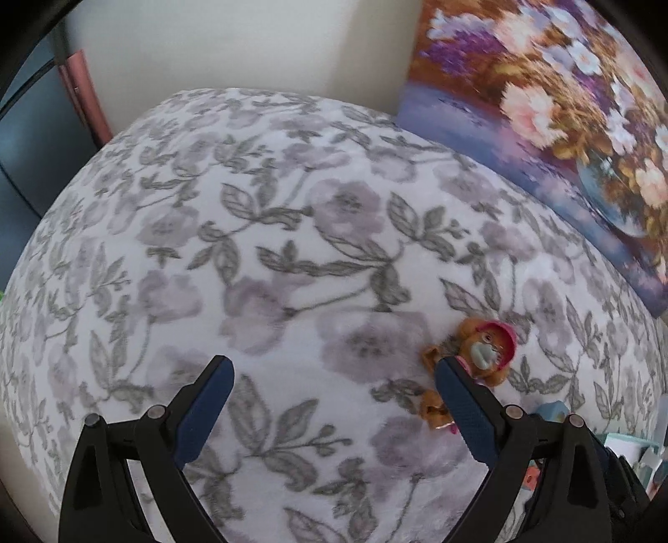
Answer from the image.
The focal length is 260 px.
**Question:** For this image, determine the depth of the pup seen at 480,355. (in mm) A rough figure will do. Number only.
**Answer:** 131

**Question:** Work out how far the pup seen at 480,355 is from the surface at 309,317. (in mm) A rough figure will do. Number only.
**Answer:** 112

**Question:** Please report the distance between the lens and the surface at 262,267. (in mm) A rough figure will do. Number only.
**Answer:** 184

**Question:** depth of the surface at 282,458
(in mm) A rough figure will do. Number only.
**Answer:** 129

